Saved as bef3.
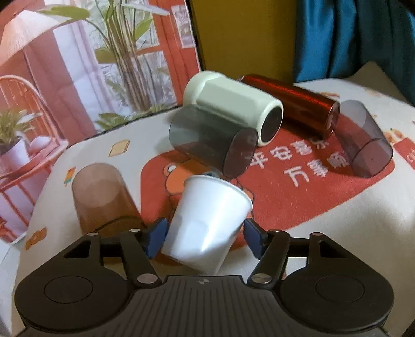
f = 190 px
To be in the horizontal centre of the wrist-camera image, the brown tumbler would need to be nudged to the left.
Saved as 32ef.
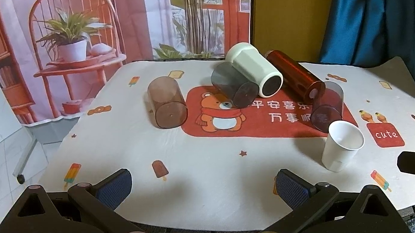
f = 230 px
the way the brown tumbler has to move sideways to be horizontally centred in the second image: left.
